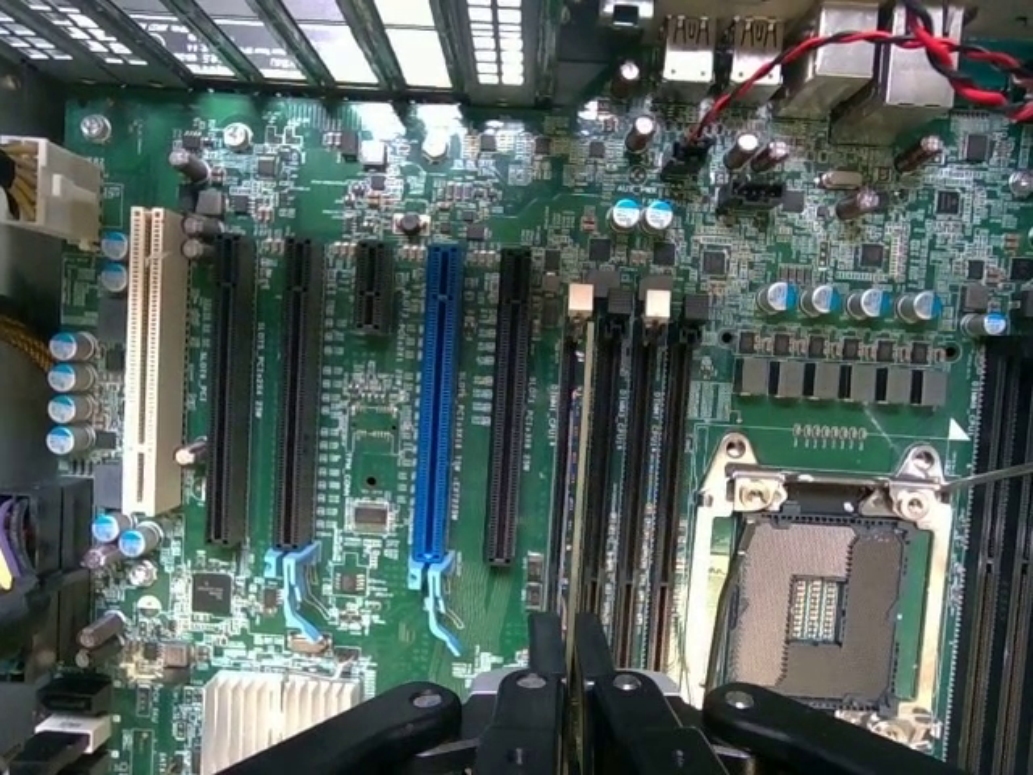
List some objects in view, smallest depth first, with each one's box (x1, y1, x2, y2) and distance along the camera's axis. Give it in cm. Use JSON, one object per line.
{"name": "cylindrical capacitor", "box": [894, 134, 944, 173], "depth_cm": 17.1}
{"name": "cylindrical capacitor", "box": [751, 140, 789, 173], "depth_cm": 17.3}
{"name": "cylindrical capacitor", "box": [625, 115, 657, 153], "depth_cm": 17.3}
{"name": "cylindrical capacitor", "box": [723, 132, 760, 171], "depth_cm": 17.3}
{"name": "white PCI slot", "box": [123, 207, 189, 517], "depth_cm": 17.3}
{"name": "cylindrical capacitor", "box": [834, 189, 880, 221], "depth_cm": 17.4}
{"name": "cylindrical capacitor", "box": [896, 291, 939, 325], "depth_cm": 17.8}
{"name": "cylindrical capacitor", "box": [168, 149, 210, 182], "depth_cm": 17.9}
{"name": "cylindrical capacitor", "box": [799, 284, 839, 316], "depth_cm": 17.9}
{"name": "cylindrical capacitor", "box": [757, 281, 796, 315], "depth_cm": 17.9}
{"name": "cylindrical capacitor", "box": [48, 331, 98, 362], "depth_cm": 18.1}
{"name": "cylindrical capacitor", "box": [47, 363, 97, 392], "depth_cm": 18.1}
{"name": "cylindrical capacitor", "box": [960, 313, 1007, 337], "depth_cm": 18.1}
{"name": "cylindrical capacitor", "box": [45, 425, 97, 455], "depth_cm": 18.2}
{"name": "black expansion slot", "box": [273, 237, 324, 549], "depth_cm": 18.2}
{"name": "black expansion slot", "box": [484, 249, 531, 567], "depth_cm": 18.3}
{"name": "black expansion slot", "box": [207, 234, 257, 546], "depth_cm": 18.3}
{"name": "cylindrical capacitor", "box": [118, 522, 163, 559], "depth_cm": 18.4}
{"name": "cylindrical capacitor", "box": [77, 610, 126, 649], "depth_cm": 18.9}
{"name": "black expansion slot", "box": [947, 337, 1033, 775], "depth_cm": 19.0}

